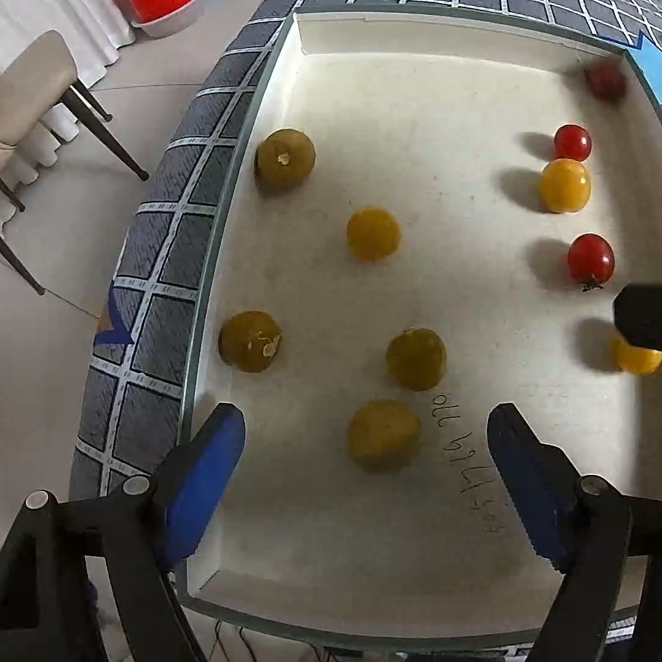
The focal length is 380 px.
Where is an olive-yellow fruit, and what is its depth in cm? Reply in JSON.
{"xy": [382, 435], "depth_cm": 11.7}
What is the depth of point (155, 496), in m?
0.067
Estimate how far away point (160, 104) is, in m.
0.945
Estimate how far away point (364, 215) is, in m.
0.144
